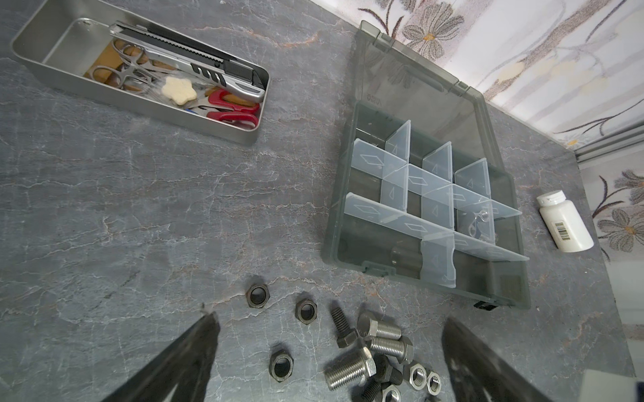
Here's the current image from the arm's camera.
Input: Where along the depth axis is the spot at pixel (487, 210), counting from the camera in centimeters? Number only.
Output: 31.6
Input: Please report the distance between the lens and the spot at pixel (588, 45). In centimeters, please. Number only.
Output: 42.5
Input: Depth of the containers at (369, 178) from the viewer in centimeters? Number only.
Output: 31.5
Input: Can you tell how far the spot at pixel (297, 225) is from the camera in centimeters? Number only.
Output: 26.1
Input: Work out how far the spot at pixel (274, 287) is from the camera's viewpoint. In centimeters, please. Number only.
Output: 23.4
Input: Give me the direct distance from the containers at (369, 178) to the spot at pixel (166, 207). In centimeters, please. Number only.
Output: 23.9
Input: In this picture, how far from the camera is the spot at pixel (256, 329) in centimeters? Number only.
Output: 21.8
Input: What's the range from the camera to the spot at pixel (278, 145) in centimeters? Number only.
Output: 27.9
